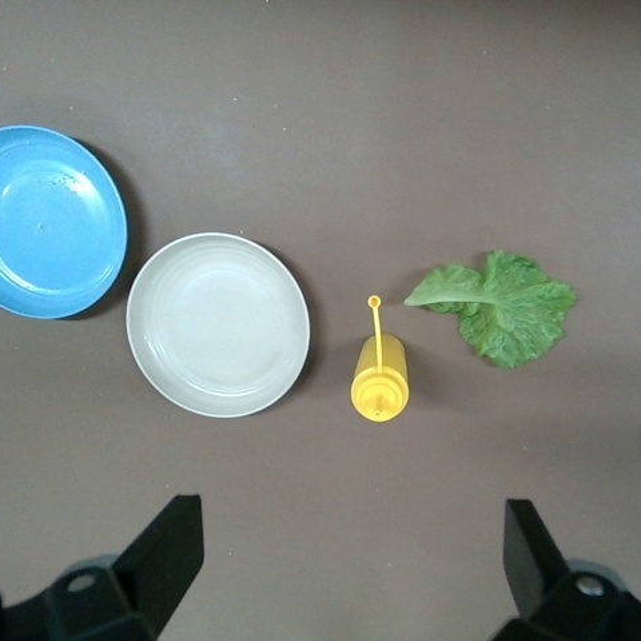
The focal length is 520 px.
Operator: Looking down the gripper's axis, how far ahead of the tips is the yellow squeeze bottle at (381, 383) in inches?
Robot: 9.9 inches
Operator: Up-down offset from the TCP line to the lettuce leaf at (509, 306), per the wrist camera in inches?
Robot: up 1.3 inches
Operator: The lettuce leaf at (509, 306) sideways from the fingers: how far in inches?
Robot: right 5.3 inches
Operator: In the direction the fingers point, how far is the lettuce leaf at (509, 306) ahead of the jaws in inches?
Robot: 14.7 inches
